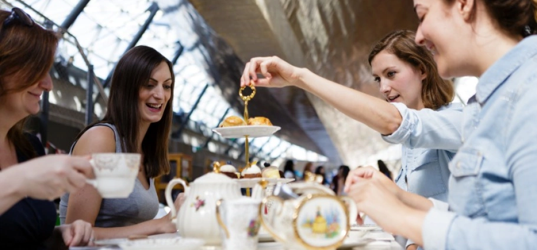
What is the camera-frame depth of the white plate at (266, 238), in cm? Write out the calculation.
Edges: (258, 241), (274, 240)
Actual span parallel to the image plane ~ 4.8 cm
Span in pixels = sqrt((274 - 258)**2 + (241 - 240)**2) = 16 px
Focal length ~ 510 px
Distance from the camera = focal length * actual span / span in pixels = 510 * 4.8 / 16 = 153.0 cm
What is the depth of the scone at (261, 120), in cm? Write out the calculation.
Edges: (248, 122), (271, 123)
Actual span parallel to the image plane ~ 8.8 cm
Span in pixels = sqrt((271 - 248)**2 + (123 - 122)**2) = 23 px
Distance from the camera = focal length * actual span / span in pixels = 510 * 8.8 / 23 = 195.1 cm
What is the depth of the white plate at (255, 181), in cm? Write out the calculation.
Edges: (237, 183), (293, 180)
Actual span parallel to the image plane ~ 17.4 cm
Span in pixels = sqrt((293 - 237)**2 + (183 - 180)**2) = 56 px
Distance from the camera = focal length * actual span / span in pixels = 510 * 17.4 / 56 = 158.5 cm
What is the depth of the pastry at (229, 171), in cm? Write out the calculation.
Edges: (219, 167), (238, 177)
Actual span parallel to the image plane ~ 6.6 cm
Span in pixels = sqrt((238 - 219)**2 + (177 - 167)**2) = 21 px
Distance from the camera = focal length * actual span / span in pixels = 510 * 6.6 / 21 = 160.3 cm
